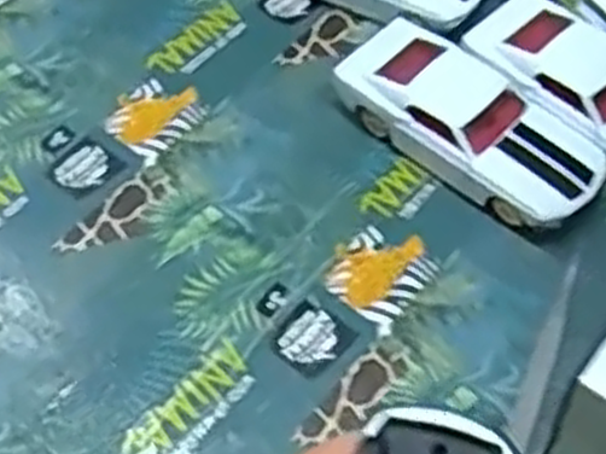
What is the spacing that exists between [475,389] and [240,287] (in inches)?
4.27

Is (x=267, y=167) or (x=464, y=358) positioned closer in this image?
(x=464, y=358)

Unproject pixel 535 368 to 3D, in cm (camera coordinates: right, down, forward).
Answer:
(9.4, 5.8, 39.1)

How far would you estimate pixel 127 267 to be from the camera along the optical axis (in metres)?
0.432

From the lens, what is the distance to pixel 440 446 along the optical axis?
30.2cm

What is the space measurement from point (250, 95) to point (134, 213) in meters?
0.085

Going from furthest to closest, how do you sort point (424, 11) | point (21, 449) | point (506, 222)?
point (424, 11)
point (506, 222)
point (21, 449)

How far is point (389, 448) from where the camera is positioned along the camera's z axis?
30.4 cm

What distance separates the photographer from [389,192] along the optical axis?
1.455 feet

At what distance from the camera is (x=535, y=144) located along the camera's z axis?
0.432 metres

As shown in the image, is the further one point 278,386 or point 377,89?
point 377,89

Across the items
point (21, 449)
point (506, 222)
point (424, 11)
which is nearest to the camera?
point (21, 449)

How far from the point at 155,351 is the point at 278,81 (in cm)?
15.7

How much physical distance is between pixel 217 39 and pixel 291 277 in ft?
0.500

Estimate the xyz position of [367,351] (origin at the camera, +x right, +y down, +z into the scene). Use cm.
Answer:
(2.7, 5.2, 40.3)

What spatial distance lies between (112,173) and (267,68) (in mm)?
96

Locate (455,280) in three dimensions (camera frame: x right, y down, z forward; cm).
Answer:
(6.6, 2.3, 41.7)

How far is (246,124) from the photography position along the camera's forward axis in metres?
0.472

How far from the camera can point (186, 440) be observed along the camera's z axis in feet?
1.265

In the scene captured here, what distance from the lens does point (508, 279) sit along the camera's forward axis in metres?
0.416

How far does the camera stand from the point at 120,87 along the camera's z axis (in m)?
0.490

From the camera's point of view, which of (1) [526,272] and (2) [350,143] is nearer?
(1) [526,272]

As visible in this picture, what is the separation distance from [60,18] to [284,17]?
12.0cm
